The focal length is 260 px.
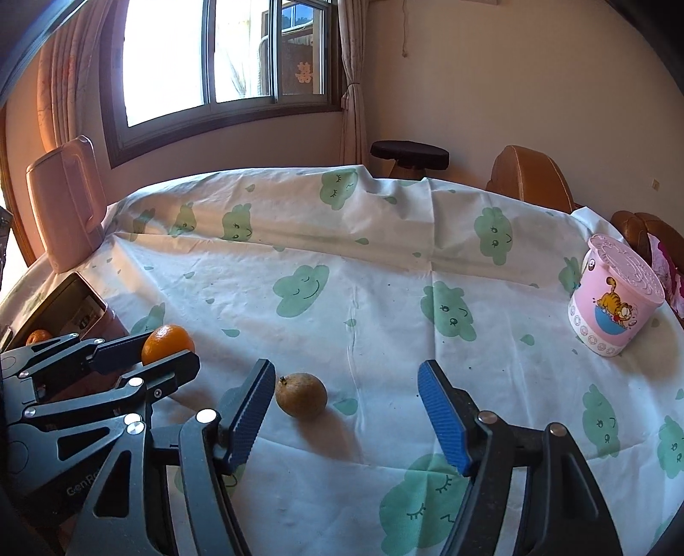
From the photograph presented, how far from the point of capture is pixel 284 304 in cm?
20.7

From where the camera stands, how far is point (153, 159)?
837 mm

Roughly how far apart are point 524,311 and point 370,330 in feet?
0.477

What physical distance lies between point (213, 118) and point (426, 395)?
1.537 m

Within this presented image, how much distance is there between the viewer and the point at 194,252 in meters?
0.265

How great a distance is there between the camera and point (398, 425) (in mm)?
130

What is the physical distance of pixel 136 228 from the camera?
0.301 meters

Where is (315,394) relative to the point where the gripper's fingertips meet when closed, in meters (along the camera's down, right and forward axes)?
(0.016, -0.016, 0.000)

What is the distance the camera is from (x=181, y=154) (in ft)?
3.138

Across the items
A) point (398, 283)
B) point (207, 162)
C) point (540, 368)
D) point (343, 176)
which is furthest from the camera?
point (207, 162)

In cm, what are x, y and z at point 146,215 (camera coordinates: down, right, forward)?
(-12.2, -30.6, 30.6)

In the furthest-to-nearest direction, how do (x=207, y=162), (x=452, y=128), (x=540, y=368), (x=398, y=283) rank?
(x=452, y=128), (x=207, y=162), (x=398, y=283), (x=540, y=368)

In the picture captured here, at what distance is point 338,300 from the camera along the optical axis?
0.207m

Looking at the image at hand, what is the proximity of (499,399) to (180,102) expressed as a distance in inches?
62.38

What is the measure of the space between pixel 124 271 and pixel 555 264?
0.509m

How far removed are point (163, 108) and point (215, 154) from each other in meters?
0.419

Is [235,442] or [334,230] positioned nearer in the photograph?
[235,442]

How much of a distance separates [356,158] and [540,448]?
2298 mm

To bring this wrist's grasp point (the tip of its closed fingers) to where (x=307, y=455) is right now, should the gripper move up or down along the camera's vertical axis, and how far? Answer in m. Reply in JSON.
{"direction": "down", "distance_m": 0.049}

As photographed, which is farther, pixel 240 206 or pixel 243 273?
pixel 240 206

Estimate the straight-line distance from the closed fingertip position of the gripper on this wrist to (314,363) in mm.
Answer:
41

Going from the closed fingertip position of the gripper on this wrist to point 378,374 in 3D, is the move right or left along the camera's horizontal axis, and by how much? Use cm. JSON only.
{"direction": "right", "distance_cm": 2.0}

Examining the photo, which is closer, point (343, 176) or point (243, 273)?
point (243, 273)

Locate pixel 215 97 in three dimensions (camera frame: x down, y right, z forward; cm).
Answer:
(-106.1, -69.7, 98.3)

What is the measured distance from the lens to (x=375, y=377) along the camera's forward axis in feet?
0.509

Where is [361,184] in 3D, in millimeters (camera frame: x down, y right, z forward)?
(-119, 17, 267)

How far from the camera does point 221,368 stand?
15.8cm
